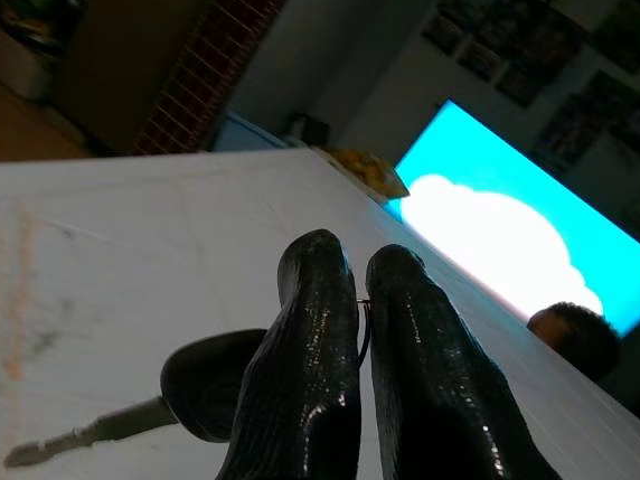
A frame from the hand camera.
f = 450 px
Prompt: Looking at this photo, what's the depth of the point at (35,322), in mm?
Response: 221 mm

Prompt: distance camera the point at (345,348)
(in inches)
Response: 2.6 in

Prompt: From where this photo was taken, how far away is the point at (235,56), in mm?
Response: 1125 mm

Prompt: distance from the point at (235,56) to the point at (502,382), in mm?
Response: 1186 mm

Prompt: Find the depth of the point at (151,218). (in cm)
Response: 37.0 cm

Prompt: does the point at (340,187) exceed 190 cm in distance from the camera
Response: no

